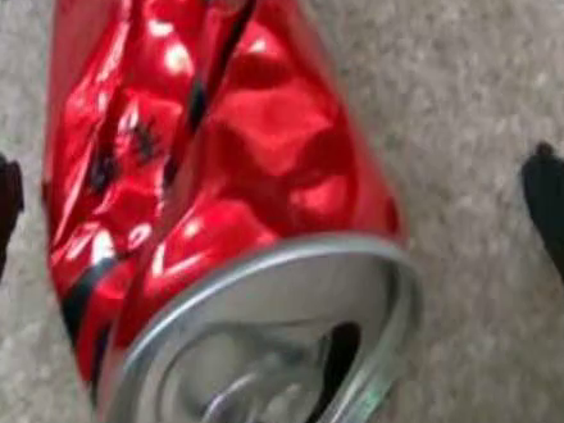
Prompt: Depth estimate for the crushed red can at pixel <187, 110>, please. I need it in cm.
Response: Depth: 11.0 cm.

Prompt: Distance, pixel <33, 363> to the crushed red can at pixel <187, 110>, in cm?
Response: That's roughly 6.7 cm.

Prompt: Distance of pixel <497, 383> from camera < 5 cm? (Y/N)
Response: N.

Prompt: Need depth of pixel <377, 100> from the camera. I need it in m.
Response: Maybe 0.142 m.

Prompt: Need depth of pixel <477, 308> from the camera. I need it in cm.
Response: Depth: 12.8 cm.

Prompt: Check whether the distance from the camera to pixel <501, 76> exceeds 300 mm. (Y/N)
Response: N.

